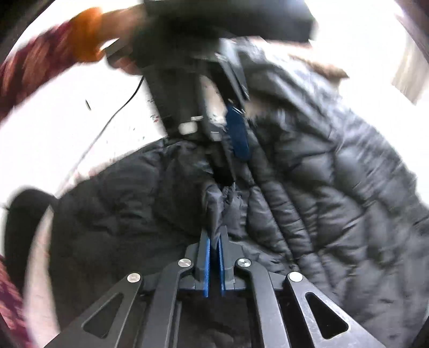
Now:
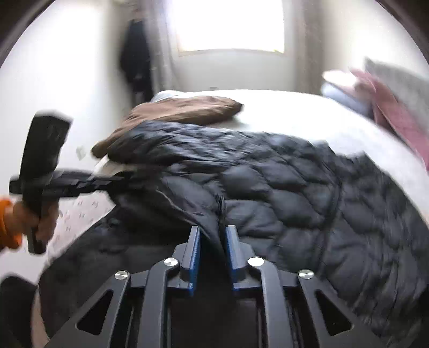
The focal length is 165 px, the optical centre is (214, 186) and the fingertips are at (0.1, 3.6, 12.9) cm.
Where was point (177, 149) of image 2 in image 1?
[291, 94]
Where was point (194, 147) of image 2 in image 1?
[309, 99]
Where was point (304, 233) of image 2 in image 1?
[374, 267]
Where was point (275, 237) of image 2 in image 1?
[355, 265]
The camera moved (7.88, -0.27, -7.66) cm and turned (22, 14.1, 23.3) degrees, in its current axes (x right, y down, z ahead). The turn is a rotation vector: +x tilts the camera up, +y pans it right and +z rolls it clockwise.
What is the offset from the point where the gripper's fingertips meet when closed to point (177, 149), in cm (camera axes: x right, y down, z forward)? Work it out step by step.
Same point in image 1: (291, 94)
Lens distortion: too large to triangulate
Estimated depth ≈ 30.6 cm
Right of the camera ≈ -7.1 cm
Down from the camera ≈ -7.0 cm
Offset = (right, down, depth) − fingertips = (-7.1, -7.0, 30.6) − (0.1, 3.6, 12.9) = (-7.2, -10.6, 17.7) cm
If I closed now, would that point be between the fingertips? no
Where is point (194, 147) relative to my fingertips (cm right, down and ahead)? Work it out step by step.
Same point in image 1: (309, 99)
Lens distortion: too large to triangulate
Estimated depth ≈ 31.4 cm
Right of the camera ≈ -4.0 cm
Down from the camera ≈ -7.5 cm
Offset = (right, down, depth) − fingertips = (-4.0, -7.5, 31.4) − (0.1, 3.6, 12.9) = (-4.1, -11.1, 18.5) cm
If I closed now, would that point be between the fingertips? no
